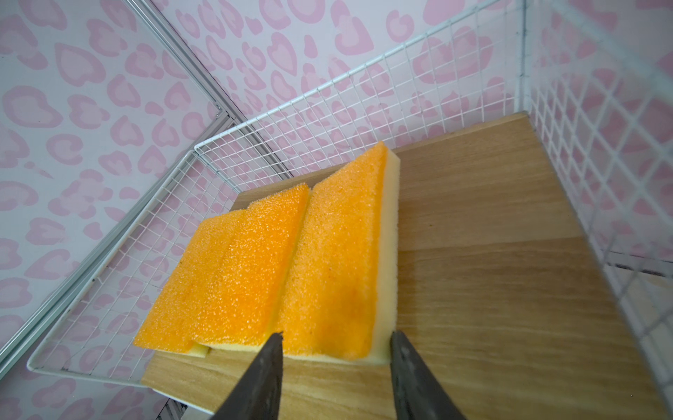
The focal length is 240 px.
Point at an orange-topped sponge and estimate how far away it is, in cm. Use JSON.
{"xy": [169, 326], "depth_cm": 18.1}
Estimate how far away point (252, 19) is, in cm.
44.1
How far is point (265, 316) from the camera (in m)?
0.139
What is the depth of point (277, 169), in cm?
83.8
